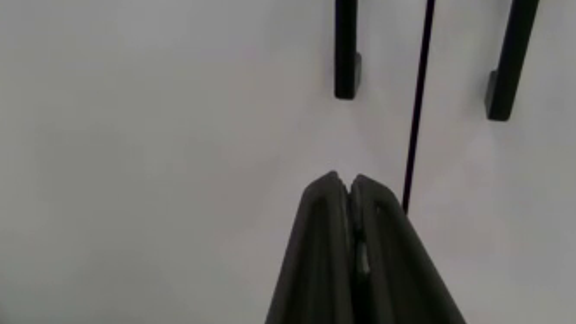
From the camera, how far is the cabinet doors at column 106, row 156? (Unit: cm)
39 centimeters
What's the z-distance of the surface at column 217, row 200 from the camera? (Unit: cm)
39 centimeters
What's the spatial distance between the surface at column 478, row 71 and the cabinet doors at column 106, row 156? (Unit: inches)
10 inches
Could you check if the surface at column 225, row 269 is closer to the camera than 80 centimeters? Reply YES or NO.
YES
